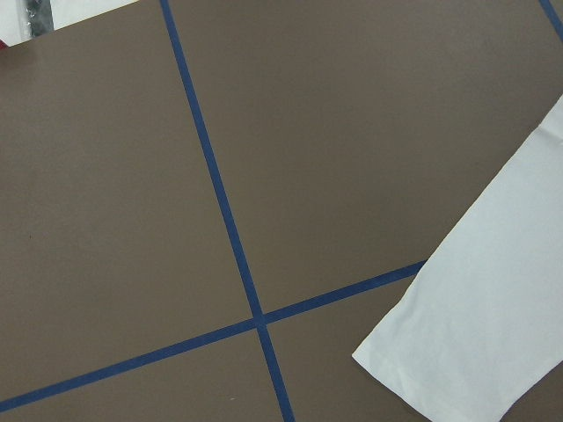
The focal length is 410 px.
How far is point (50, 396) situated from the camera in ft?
1.305

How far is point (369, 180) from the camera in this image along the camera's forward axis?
1.372 ft

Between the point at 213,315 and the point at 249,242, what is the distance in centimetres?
8.0

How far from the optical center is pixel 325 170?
1.393ft

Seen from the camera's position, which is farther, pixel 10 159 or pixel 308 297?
pixel 10 159

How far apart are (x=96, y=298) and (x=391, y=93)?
1.227ft

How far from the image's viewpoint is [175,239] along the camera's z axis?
16.61 inches

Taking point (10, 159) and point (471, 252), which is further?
point (10, 159)

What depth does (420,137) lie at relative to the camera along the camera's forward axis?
424mm

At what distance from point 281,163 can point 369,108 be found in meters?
0.111

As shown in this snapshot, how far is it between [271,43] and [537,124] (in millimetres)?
295

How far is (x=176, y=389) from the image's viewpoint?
0.390 m

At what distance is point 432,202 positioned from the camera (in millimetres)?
408

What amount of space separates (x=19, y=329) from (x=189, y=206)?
0.212 m

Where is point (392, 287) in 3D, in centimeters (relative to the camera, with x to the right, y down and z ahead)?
(10.7, 7.2, 39.4)

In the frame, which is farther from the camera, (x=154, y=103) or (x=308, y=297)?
(x=154, y=103)

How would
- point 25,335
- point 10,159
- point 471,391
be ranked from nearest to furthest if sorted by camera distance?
point 471,391 → point 25,335 → point 10,159

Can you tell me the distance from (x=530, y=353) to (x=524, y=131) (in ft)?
0.713

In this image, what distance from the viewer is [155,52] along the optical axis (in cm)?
47.2

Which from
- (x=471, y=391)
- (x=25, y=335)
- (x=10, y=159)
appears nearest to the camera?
(x=471, y=391)

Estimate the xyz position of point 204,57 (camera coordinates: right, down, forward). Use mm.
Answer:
(-88, -177, 465)

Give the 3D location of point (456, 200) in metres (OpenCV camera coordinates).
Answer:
(0.174, -0.013, 0.407)

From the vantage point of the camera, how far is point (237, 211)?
16.65 inches
